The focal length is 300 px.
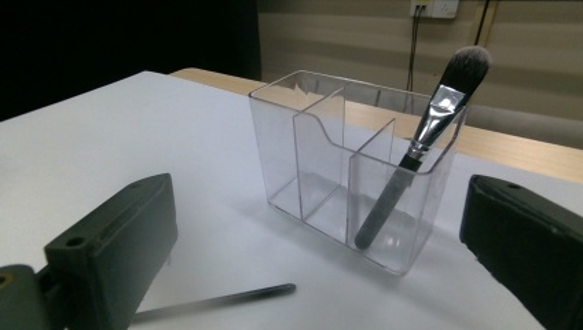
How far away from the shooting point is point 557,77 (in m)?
1.07

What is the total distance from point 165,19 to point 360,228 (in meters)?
1.02

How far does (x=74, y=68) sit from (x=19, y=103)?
0.500 ft

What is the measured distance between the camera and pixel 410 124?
20.0 centimetres

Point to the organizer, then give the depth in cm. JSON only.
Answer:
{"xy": [323, 165], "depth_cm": 18.8}

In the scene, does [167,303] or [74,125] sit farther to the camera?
[74,125]

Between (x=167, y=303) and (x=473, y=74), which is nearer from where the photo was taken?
(x=473, y=74)

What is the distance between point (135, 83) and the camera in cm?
55.3

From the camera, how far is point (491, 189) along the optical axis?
7.0 cm

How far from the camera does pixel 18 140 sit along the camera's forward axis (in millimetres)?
406

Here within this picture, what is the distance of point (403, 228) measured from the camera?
17.3 cm

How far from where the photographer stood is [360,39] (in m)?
1.38

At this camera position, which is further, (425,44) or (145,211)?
(425,44)

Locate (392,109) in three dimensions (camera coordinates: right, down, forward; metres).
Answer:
(0.069, -0.037, 0.203)

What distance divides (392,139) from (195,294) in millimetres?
172

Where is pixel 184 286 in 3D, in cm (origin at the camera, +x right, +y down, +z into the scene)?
(-7.3, 8.4, 20.3)

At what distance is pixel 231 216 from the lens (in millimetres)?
253

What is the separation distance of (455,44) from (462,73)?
123.4 cm
